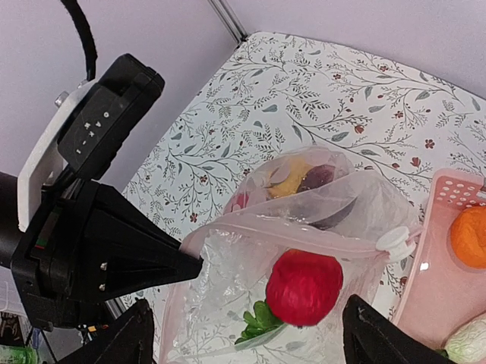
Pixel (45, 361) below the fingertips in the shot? yes
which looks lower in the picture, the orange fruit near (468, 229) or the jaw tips the jaw tips
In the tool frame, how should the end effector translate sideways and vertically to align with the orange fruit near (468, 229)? right: 25.2 centimetres, down: 5.3 centimetres
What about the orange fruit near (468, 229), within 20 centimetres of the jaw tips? no
